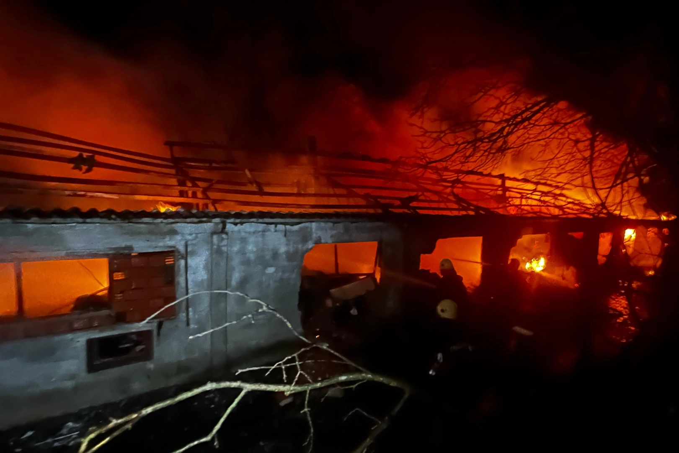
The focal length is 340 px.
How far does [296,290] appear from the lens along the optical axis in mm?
8453

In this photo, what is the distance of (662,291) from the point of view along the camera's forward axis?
7906 mm

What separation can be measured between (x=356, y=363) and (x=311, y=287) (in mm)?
2885

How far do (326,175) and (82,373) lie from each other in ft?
25.8

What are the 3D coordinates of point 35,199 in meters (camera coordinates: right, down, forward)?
(-9.88, -0.88, 11.08)

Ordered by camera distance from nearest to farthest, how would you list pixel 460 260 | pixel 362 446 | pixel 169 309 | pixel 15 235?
pixel 362 446
pixel 15 235
pixel 169 309
pixel 460 260

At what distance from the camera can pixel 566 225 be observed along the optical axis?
14352 mm

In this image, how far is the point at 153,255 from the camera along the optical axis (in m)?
6.96

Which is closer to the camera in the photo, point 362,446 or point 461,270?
point 362,446

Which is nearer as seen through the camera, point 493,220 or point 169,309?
point 169,309

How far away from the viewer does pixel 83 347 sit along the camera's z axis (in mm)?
6355

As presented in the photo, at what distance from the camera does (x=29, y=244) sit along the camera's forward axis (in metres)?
5.80

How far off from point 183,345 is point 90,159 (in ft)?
14.2

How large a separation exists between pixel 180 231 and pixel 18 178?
3.10 meters

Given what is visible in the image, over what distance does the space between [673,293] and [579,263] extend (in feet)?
26.8

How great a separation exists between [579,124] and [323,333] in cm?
816

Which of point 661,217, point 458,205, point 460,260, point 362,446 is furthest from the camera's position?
point 460,260

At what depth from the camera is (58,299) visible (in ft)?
31.6

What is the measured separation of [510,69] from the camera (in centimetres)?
836

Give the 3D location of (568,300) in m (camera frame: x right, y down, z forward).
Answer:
(8.88, 2.88, 13.22)

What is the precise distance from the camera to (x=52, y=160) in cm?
696

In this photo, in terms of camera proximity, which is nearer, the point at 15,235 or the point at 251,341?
the point at 15,235

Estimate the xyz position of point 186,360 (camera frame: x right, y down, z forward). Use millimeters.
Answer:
(-3274, 2867, 7281)
